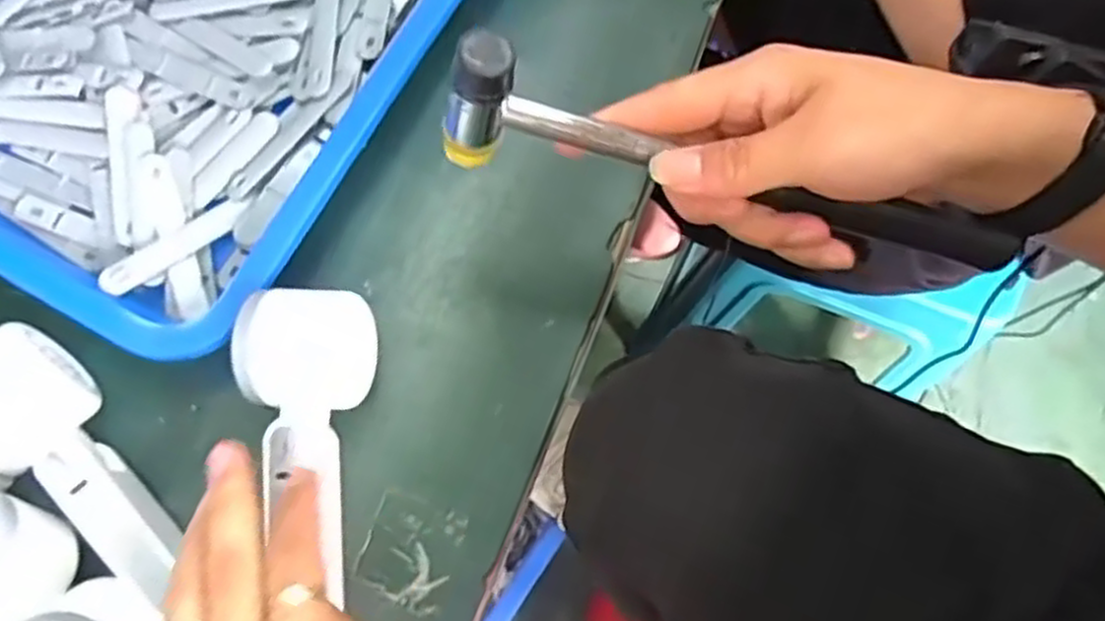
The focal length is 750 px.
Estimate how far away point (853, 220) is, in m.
0.30
